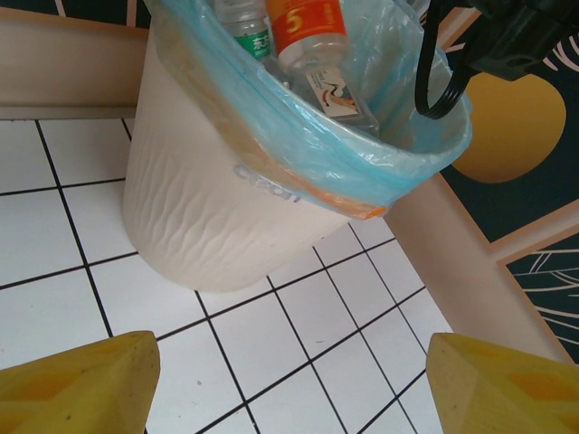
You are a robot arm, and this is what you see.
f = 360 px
For the fingers to line up with the light blue bag at (x=362, y=154), the hand should shift 40 millimeters right.
The orange-labelled bottle at (x=308, y=22) is located 228 millimeters from the end effector's fingertips.
To aim directly at the light blue bag at (x=362, y=154), the end effector must shift, in its own camera frame, up.
The TCP must translate sideways to align with the green-labelled bottle at (x=251, y=37), by 32 millimeters left.
The along-axis distance from the fingertips to the light blue bag at (x=362, y=154) works out to 128 millimeters.
